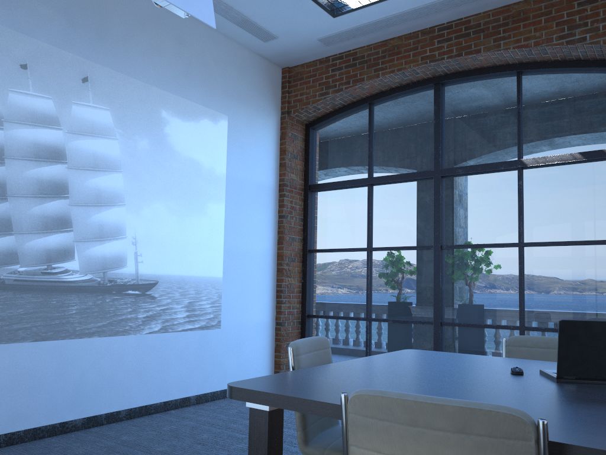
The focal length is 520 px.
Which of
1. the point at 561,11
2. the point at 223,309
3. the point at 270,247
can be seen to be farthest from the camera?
the point at 270,247

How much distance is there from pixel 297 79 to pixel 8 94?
353cm

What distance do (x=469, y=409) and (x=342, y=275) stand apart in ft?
17.0

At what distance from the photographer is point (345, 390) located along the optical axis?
2051 millimetres

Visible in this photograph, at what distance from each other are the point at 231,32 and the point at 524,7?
300 centimetres

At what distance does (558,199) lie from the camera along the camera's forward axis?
5.13 m

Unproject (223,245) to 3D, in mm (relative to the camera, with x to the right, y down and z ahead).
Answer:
(-868, -32, 5759)

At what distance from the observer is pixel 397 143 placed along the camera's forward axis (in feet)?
20.3

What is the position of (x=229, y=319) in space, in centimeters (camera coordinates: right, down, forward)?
(-81, 79, 579)

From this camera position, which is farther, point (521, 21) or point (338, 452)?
point (521, 21)

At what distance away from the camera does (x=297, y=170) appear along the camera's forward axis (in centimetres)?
674

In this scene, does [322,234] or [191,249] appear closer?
[191,249]

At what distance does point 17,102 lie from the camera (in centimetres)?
399

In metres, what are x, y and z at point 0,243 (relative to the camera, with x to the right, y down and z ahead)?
(-2.23, -0.04, 3.86)

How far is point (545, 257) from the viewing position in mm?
5155

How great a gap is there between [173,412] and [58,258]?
1826mm

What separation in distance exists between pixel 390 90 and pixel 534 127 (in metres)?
1.71

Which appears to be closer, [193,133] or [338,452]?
[338,452]

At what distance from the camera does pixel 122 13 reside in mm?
4779

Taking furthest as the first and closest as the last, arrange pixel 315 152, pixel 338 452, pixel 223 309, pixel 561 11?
pixel 315 152, pixel 223 309, pixel 561 11, pixel 338 452

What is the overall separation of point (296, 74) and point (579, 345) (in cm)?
518

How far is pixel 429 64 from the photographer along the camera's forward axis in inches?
219

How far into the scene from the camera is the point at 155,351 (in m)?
4.97
